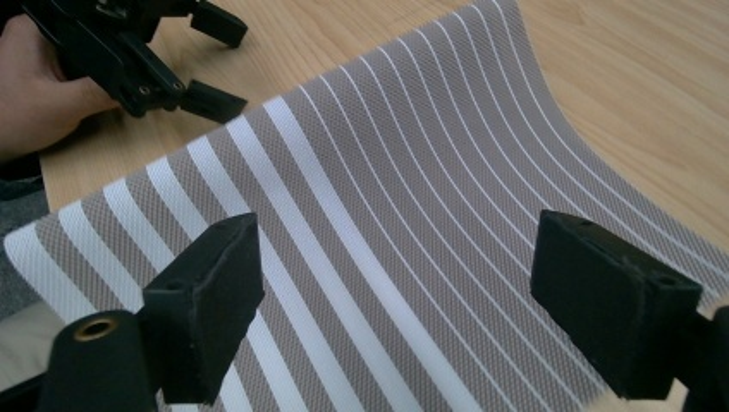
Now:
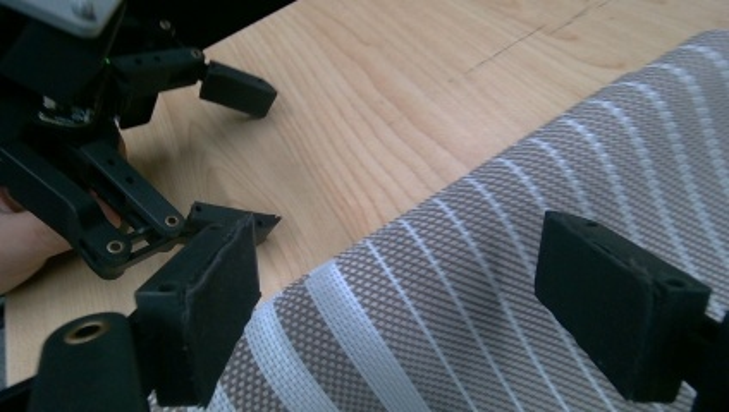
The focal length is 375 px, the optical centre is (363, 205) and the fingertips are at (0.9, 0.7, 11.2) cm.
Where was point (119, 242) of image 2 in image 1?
[146, 88]
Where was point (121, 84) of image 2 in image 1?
[140, 3]
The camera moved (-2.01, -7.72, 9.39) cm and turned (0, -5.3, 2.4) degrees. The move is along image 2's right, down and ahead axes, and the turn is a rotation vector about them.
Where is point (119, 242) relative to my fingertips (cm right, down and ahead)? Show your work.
In image 1: (146, 88)
Lens distortion: small
With the camera's turn undone = (146, 88) rotated by (0, 5.3, -2.4) degrees = (186, 102)
Shift in y = 102 − 242 = -140 px
Pixels from centre = 102 − 205 = -103 px
Depth = (focal length × move down − pixels from centre × move ahead) ÷ shift = (375 × (-7.72) − (-103) × 9.39) ÷ (-140) = (-2895 − (-967.17)) ÷ (-140) = -1927.83 ÷ (-140) = 13.8 cm
Right of the camera = (x − centre x) × depth ÷ focal length = (119 − 363) × 13.8 ÷ 375 = -9.0 cm
Down from the camera = (y − centre y) × depth ÷ focal length = (242 − 205) × 13.8 ÷ 375 = 1.4 cm
Offset = (right, down, depth) − fingertips = (-9.0, 1.4, 13.8) − (0.9, 0.7, 11.2) = (-9.9, 0.7, 2.6) cm
Between the fingers? no
